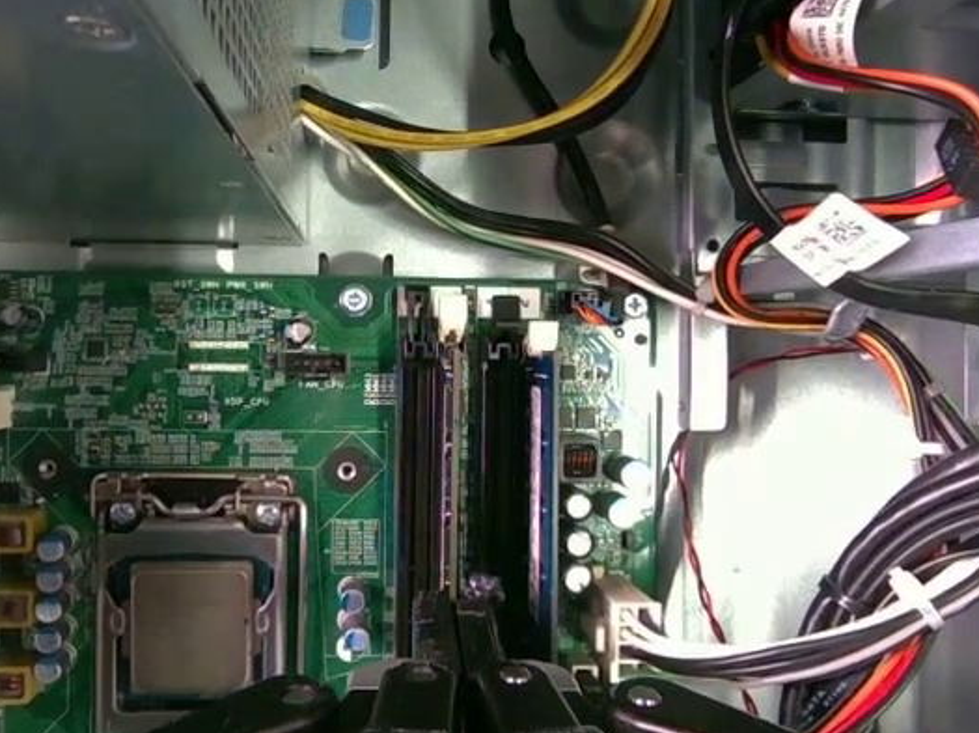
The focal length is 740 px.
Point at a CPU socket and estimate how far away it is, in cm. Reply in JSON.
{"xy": [204, 554], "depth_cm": 18.2}
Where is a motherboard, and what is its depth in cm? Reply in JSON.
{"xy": [116, 498], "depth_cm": 18.3}
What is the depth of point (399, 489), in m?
0.186
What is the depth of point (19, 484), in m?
0.185
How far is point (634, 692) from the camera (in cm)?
9.6
